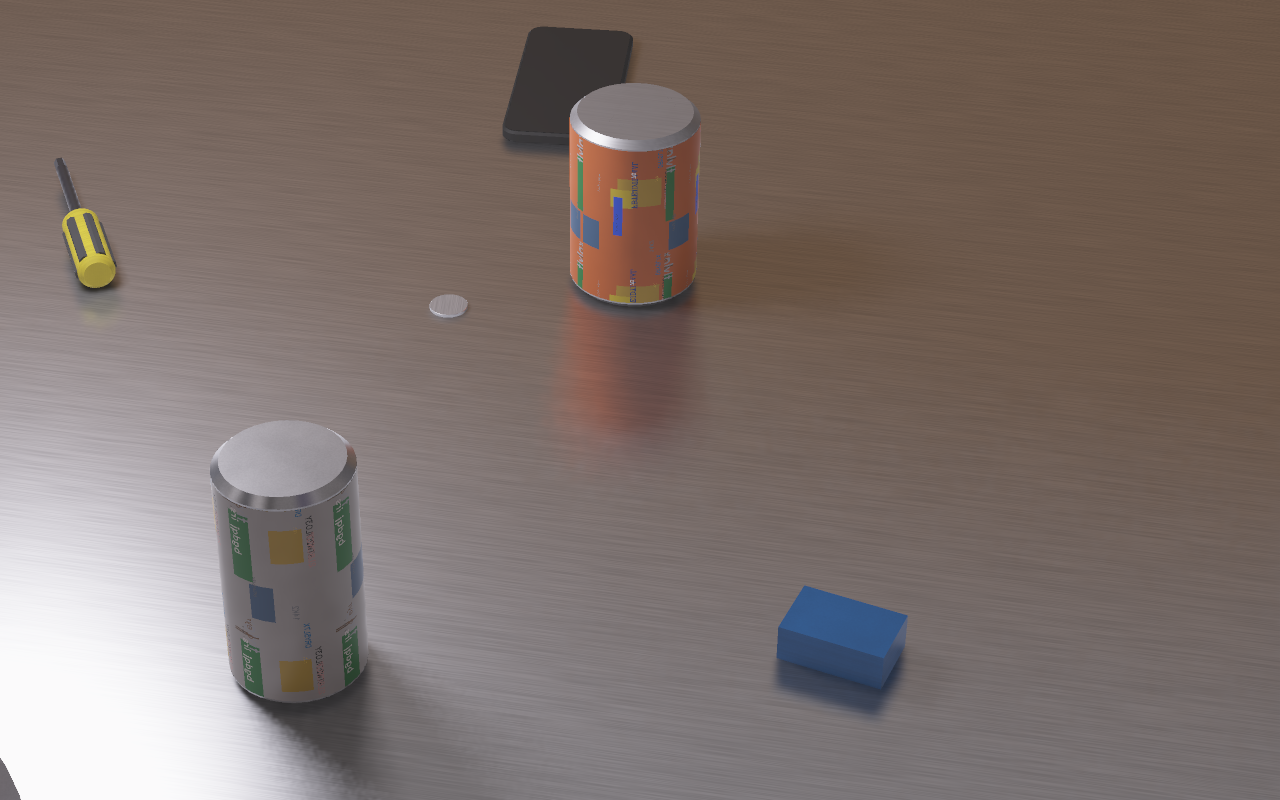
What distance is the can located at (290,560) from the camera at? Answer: 3.8 feet
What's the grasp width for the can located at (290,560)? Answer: 0.2 feet
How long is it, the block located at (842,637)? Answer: 0.2 feet
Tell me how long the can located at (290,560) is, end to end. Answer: 0.4 feet
